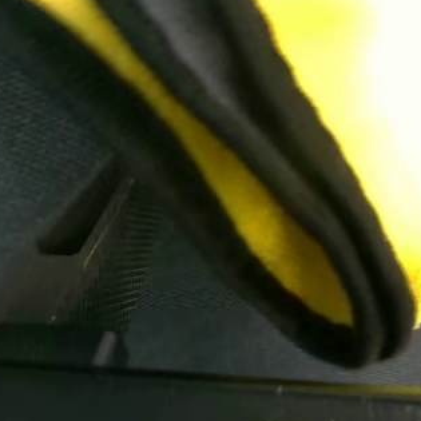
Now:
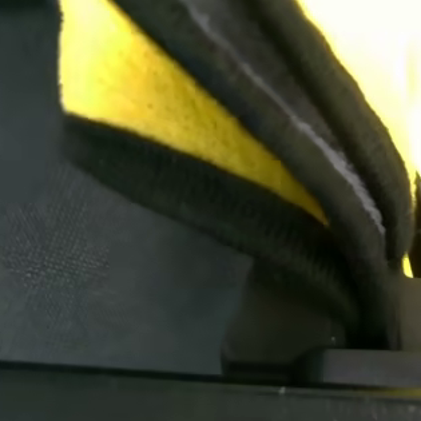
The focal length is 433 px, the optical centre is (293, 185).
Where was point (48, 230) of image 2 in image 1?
hidden
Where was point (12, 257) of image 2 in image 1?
hidden
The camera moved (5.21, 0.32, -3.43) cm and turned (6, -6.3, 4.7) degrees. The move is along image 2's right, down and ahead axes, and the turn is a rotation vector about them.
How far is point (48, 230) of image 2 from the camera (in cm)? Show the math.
Match in image 1: hidden, so can't triangulate
Depth by eye ≈ 15.5 cm
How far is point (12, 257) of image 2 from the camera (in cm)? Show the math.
Match in image 1: hidden, so can't triangulate
Depth by eye ≈ 15.1 cm
